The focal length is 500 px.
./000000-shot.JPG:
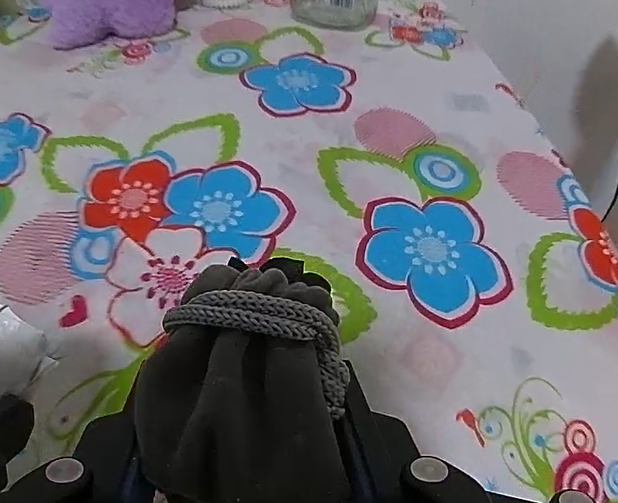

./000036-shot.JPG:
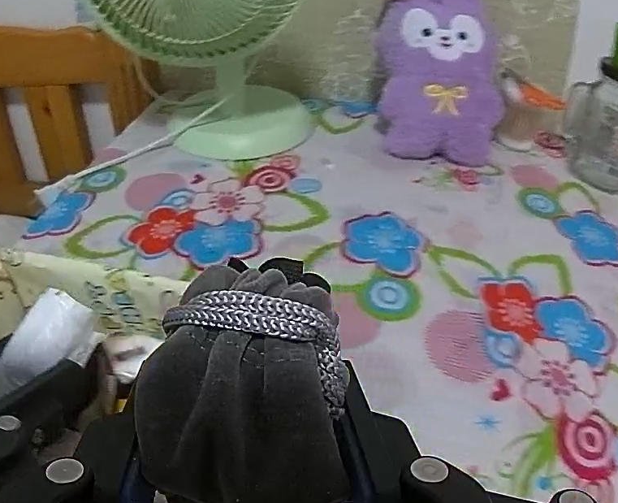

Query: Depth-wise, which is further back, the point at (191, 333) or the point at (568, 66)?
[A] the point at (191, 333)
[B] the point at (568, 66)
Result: B
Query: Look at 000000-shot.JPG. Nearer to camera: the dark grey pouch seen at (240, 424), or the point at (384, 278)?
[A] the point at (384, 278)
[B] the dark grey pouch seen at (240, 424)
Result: B
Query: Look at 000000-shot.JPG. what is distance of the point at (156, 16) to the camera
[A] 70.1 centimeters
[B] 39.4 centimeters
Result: B
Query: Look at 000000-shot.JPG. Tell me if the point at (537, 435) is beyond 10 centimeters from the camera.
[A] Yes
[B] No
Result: A
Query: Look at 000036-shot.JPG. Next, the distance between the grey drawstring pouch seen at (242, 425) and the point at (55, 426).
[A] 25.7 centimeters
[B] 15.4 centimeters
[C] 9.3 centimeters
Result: C
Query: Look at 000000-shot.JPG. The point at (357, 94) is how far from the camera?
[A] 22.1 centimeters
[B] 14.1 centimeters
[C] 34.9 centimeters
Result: C
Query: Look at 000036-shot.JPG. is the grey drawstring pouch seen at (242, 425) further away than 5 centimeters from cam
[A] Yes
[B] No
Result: A
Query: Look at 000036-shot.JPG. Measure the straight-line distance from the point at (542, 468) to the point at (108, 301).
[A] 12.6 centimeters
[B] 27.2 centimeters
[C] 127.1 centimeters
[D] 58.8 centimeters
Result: B
